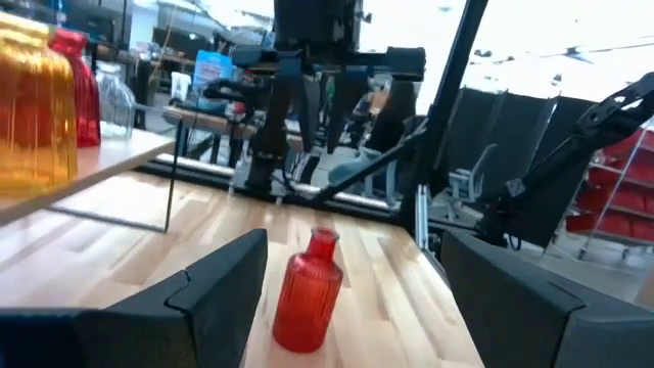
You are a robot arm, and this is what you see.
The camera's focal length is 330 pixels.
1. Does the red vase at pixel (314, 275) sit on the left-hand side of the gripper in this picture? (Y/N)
Y.
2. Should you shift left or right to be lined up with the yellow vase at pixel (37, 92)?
left
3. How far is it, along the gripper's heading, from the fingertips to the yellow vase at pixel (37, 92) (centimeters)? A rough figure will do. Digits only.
12
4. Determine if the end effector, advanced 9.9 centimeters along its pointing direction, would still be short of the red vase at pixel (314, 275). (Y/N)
Y.
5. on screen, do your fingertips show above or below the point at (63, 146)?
Below.
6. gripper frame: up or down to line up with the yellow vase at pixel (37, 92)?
up
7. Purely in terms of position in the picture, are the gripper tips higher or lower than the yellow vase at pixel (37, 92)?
Lower.
